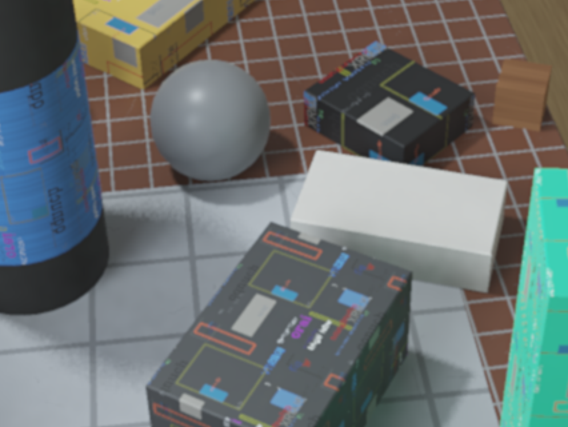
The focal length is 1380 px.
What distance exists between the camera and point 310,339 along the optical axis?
26.03 inches

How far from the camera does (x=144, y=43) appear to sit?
2.901ft

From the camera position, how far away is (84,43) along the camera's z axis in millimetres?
913

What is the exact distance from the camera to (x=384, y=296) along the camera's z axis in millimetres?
680

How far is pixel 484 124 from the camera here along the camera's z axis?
2.865 feet

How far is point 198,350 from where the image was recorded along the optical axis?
0.658 meters

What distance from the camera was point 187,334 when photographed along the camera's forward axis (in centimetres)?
66.5

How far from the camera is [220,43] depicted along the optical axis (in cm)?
94.0

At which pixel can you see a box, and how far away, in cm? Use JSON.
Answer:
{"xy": [282, 362], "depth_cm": 65.1}

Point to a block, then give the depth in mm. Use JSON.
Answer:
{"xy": [522, 94], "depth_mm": 852}
